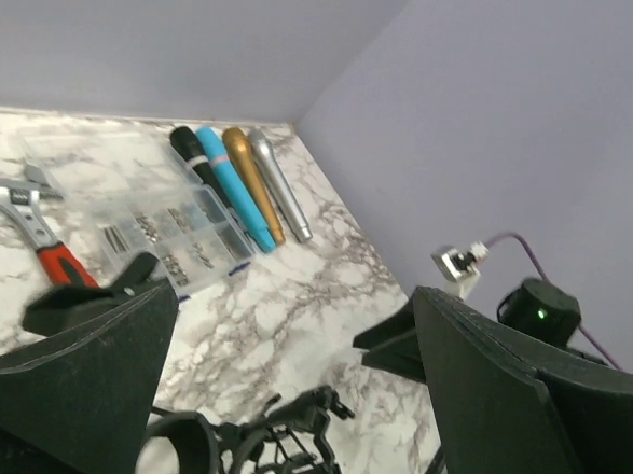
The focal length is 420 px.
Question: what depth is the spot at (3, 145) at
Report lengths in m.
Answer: About 0.490 m

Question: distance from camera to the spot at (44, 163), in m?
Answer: About 0.514 m

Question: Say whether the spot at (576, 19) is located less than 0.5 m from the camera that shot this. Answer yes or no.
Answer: No

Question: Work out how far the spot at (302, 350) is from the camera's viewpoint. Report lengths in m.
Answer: About 0.624 m

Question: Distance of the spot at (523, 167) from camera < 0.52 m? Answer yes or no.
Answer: No

